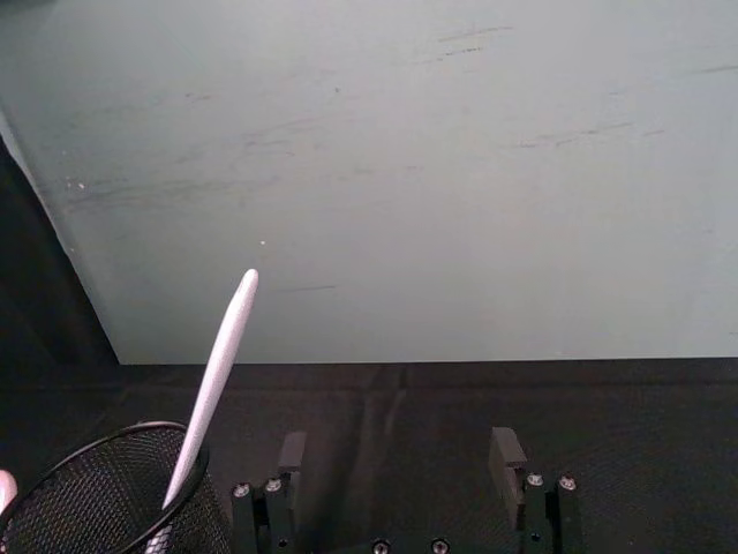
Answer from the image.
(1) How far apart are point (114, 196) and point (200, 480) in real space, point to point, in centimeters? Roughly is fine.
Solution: 73
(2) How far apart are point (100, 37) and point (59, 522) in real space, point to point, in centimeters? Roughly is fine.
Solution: 70
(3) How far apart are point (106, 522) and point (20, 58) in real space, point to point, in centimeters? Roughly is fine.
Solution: 80
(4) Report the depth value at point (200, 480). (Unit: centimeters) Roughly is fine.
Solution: 20
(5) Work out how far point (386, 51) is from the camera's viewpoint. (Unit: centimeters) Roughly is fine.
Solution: 59
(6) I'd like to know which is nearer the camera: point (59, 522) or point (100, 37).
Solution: point (59, 522)
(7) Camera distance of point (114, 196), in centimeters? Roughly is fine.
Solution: 78
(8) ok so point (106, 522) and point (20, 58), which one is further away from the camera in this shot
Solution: point (20, 58)
